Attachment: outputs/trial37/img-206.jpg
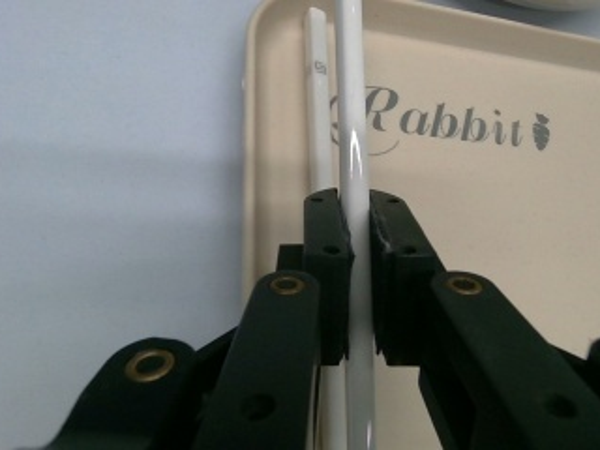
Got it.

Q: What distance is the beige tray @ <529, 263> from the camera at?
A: 0.142 metres
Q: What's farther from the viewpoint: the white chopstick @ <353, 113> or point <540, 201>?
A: point <540, 201>
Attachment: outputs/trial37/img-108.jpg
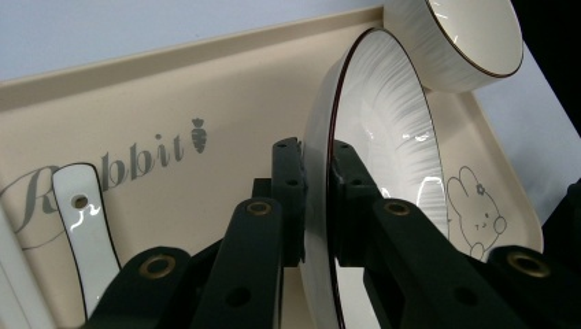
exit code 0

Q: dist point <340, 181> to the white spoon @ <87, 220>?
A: 0.118 metres
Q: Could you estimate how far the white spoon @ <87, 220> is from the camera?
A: 0.133 metres
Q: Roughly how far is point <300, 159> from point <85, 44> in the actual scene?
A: 0.138 metres
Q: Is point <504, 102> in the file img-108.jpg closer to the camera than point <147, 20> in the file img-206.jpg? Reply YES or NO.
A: NO
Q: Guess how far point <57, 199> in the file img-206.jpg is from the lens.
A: 0.118 metres
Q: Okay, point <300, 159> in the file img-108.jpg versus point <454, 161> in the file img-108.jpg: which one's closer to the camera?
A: point <300, 159> in the file img-108.jpg
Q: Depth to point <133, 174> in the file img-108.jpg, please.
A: 0.149 metres
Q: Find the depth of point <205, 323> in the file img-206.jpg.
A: 0.114 metres
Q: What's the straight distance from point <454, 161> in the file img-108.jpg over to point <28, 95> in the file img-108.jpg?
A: 0.299 metres
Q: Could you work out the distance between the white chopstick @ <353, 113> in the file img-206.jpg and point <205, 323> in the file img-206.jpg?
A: 0.069 metres
